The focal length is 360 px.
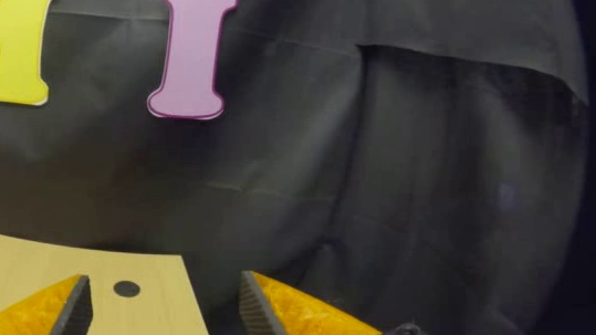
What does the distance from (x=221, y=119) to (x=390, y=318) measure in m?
0.760

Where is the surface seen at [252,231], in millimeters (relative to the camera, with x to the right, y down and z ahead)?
(-107, 180, 896)

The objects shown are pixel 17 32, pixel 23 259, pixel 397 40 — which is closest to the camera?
pixel 17 32

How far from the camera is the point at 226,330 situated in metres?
0.991

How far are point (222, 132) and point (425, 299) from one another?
0.712 m

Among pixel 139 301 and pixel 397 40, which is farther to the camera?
pixel 397 40

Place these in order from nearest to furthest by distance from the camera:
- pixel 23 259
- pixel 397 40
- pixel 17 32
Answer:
pixel 17 32
pixel 23 259
pixel 397 40

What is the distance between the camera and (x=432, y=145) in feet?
2.803

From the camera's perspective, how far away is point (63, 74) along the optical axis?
0.549 m

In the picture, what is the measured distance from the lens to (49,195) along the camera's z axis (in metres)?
0.618

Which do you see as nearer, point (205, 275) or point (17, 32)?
point (17, 32)

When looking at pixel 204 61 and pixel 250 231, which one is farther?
pixel 250 231

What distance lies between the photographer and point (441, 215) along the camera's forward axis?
2.767 feet

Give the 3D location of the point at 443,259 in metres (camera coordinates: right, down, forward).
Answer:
(0.390, 0.251, 0.837)

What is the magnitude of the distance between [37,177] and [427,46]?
0.941 m

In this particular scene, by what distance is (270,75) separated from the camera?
799 mm

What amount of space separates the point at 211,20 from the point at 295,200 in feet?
1.748

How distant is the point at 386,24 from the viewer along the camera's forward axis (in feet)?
2.830

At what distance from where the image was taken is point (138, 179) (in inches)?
27.66

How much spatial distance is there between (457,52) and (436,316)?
2.332 ft

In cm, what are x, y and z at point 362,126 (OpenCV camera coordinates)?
(17.9, -12.1, 97.3)

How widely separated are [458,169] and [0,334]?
0.881 metres

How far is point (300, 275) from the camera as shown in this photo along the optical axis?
3.468 feet
